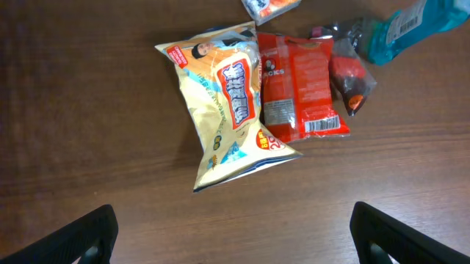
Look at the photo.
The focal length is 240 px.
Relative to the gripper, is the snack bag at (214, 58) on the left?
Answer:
Yes.
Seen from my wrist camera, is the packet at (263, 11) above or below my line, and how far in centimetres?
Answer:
7.9 centimetres up.
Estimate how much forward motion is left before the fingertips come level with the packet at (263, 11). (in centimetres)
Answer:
About 29.7 centimetres.
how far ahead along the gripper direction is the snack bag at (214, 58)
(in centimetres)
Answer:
About 22.3 centimetres.
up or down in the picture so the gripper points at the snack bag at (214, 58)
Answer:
Up.
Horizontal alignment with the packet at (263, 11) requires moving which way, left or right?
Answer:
Right.
